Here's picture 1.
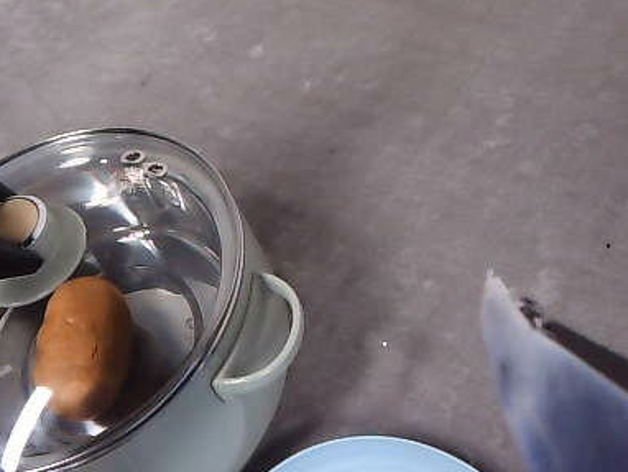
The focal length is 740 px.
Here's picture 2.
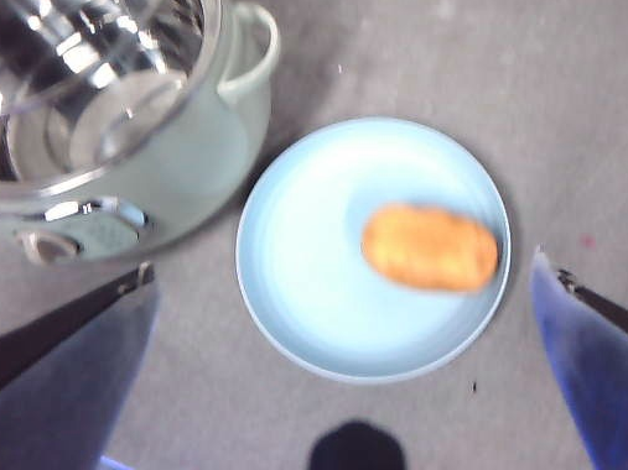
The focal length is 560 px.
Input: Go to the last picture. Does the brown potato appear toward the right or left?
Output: Right.
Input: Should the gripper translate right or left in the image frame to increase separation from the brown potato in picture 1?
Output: Right.
